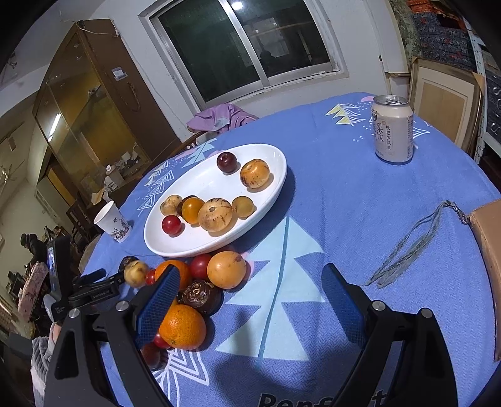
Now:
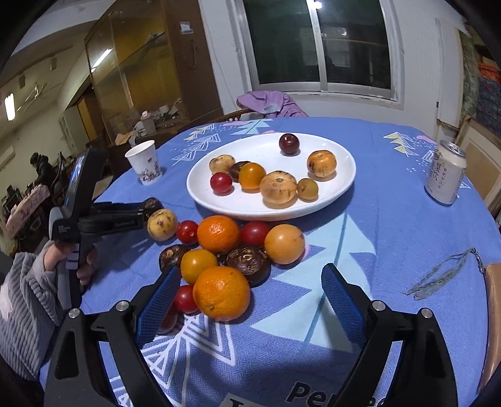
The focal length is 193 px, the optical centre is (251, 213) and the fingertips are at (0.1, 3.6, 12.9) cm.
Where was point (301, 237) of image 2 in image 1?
[237, 260]
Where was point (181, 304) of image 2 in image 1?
[158, 343]
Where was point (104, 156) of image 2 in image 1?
[67, 239]
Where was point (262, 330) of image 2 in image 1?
[225, 351]
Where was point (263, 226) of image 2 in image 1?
[207, 258]
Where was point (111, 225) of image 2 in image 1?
[92, 298]
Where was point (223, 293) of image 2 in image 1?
[175, 329]
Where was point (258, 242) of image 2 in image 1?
[205, 274]
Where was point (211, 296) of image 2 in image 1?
[168, 332]
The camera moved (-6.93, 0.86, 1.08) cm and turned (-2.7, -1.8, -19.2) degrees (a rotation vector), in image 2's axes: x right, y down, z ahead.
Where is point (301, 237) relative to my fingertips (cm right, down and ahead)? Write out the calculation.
Same point in image 1: (237, 260)
Lens distortion: small
With the camera's turn undone = (237, 260) rotated by (2.7, 1.8, 19.2) degrees = (230, 244)
Disparity in x = 230 - 301 = -71 px
Pixels from centre = 230 - 251 = -21 px
Depth = (focal length · move right - pixels from centre · move ahead) / disparity = (193 · (-6.93) - (-21) · 1.08) / (-71) = (-1337.49 - (-22.68)) / (-71) = -1314.81 / (-71) = 18.5 cm
Right of the camera = (x - centre x) · depth / focal length = (301 - 251) · 18.5 / 193 = 4.8 cm
Down from the camera = (y - centre y) · depth / focal length = (237 - 213) · 18.5 / 193 = 2.3 cm
From the fingertips = (right, down, depth) - fingertips = (4.8, 2.3, 18.5) - (0.1, 3.6, 12.9) = (4.7, -1.3, 5.6) cm
Between the fingers? no
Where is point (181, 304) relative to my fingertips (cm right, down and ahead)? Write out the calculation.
Same point in image 1: (158, 343)
Lens distortion: too large to triangulate
Estimated depth ≈ 15.1 cm
Right of the camera ≈ -6.3 cm
Down from the camera ≈ 8.2 cm
From the fingertips = (right, down, depth) - fingertips = (-6.3, 8.2, 15.1) - (0.1, 3.6, 12.9) = (-6.4, 4.6, 2.2) cm
Between the fingers? no
